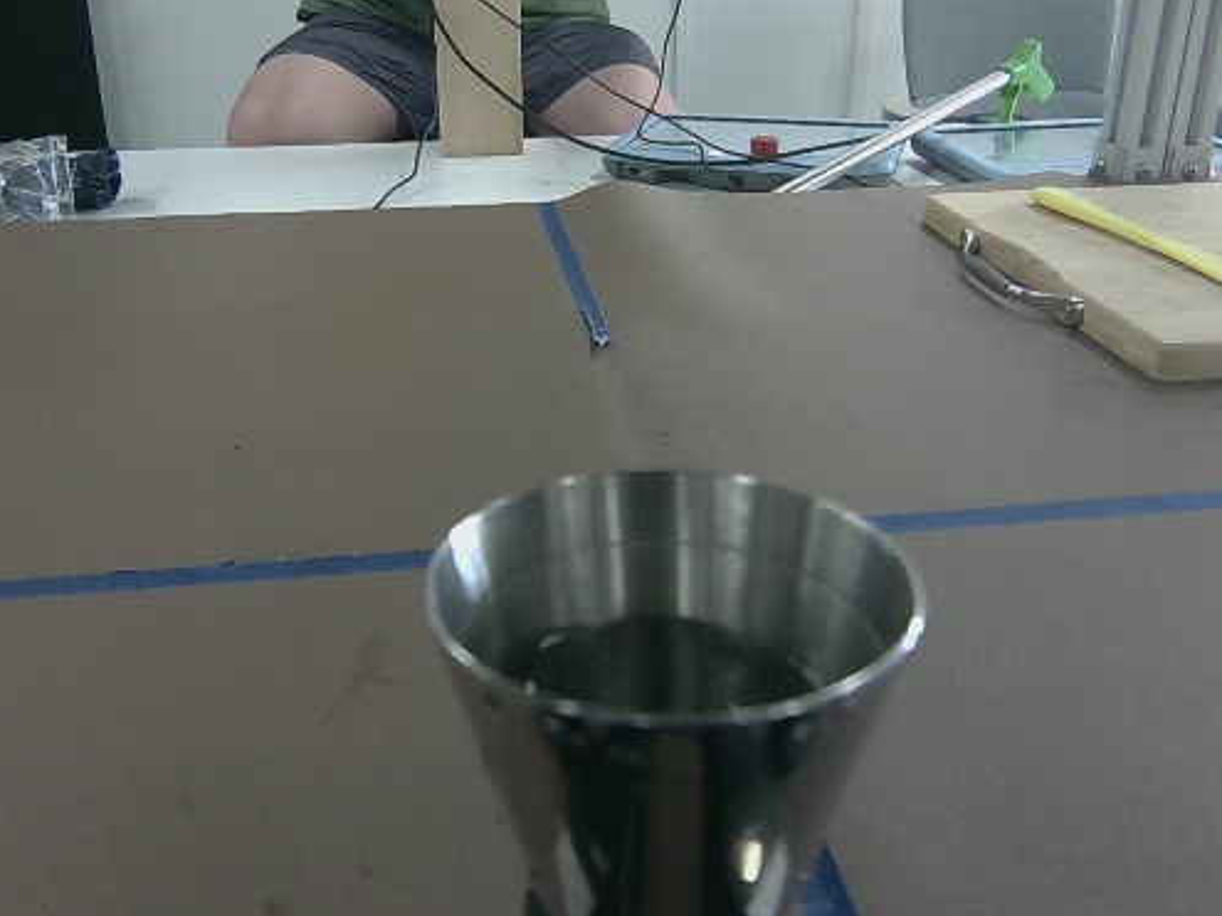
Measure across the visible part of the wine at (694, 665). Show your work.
Real span ≈ 4.9 cm
Endpoints: (522, 665), (796, 665)
Span in the image = 796 - 522 = 274 px
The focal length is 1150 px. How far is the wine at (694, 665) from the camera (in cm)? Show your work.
Depth = focal length · real span / span in the image = 1150 · 4.9 / 274 = 20.6 cm
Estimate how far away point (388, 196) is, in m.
1.147
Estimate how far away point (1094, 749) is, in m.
0.266
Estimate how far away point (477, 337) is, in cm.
51.2
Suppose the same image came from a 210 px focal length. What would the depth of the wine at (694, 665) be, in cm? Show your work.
Depth = focal length · real span / span in the image = 210 · 4.9 / 274 = 3.8 cm
